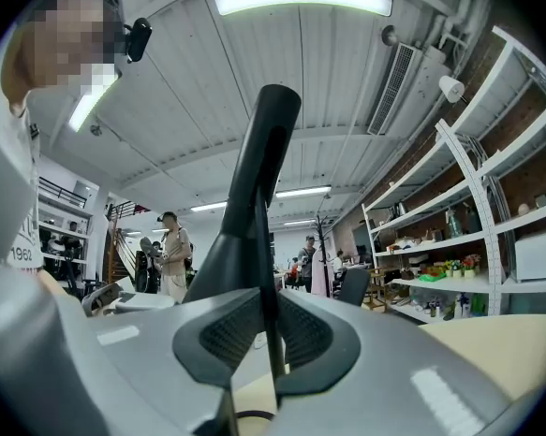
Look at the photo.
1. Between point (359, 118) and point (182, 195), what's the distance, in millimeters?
Approx. 4153 millimeters.
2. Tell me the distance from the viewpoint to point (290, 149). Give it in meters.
Approx. 2.330 meters.
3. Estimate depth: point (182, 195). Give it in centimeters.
Approx. 336.6 centimeters.
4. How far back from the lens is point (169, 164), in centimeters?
Approx. 214.1 centimeters.
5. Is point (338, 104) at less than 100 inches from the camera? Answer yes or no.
Yes.
